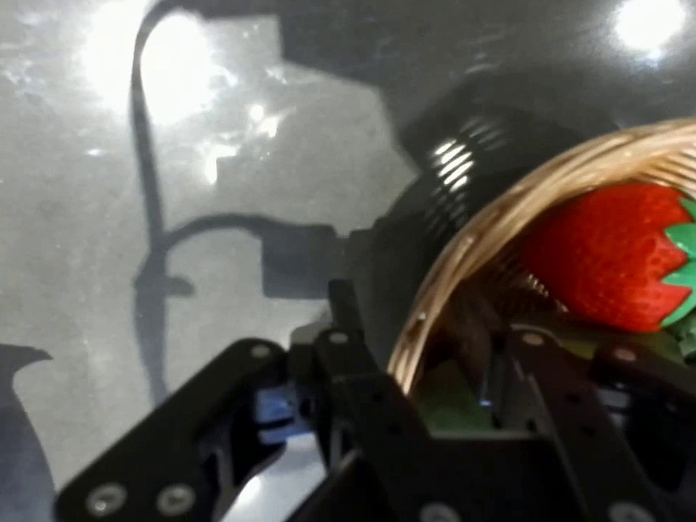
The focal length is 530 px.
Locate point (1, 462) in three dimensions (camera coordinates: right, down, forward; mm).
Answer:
(-153, 90, 225)

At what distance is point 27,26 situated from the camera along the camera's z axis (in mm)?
161

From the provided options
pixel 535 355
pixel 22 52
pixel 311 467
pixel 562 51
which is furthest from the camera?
pixel 311 467

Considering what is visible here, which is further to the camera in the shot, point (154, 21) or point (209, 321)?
point (209, 321)

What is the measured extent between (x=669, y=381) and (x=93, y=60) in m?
0.182

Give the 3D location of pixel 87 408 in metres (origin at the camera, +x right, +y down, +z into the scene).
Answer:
(-0.111, 0.063, 0.220)

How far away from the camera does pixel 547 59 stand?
188 mm

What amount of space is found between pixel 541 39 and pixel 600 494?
155 mm

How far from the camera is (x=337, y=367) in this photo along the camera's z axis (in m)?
0.114

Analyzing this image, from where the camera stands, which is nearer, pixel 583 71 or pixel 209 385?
pixel 209 385

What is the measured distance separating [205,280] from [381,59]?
4.06 inches

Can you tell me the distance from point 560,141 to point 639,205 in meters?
0.038

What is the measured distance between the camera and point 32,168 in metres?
0.178

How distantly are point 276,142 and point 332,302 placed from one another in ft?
0.223

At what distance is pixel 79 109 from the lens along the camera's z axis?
173 mm

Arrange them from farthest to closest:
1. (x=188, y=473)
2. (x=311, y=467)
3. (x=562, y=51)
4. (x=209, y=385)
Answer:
(x=311, y=467)
(x=562, y=51)
(x=209, y=385)
(x=188, y=473)

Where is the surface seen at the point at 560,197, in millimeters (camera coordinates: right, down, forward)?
(70, -21, 183)

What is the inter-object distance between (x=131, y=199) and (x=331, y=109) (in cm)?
7.8

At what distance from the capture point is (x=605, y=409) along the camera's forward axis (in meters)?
0.098

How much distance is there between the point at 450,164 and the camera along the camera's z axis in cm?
19.8

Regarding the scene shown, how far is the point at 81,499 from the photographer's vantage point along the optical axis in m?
0.076

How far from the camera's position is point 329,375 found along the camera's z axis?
0.109 metres
